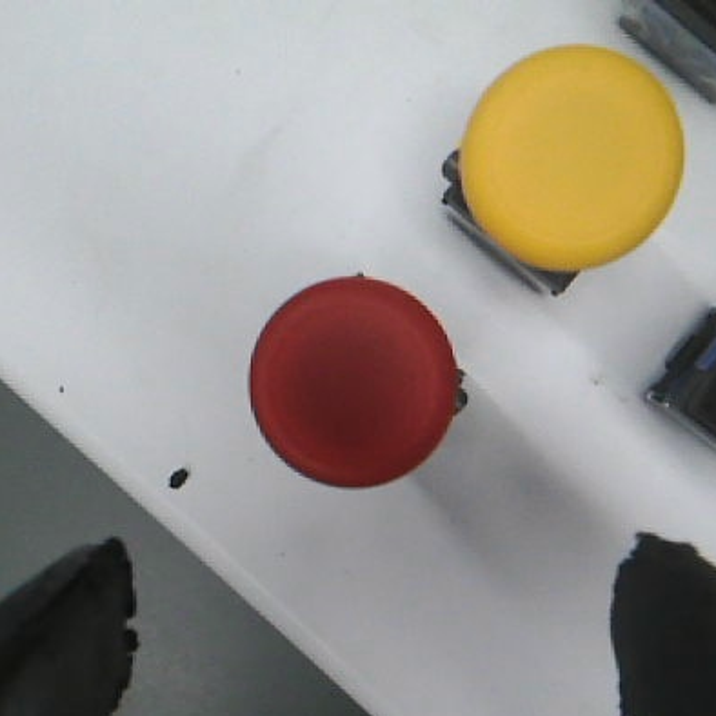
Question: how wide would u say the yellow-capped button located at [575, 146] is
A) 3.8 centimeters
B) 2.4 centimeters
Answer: A

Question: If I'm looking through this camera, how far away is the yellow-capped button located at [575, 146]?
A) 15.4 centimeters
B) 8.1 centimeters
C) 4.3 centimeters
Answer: A

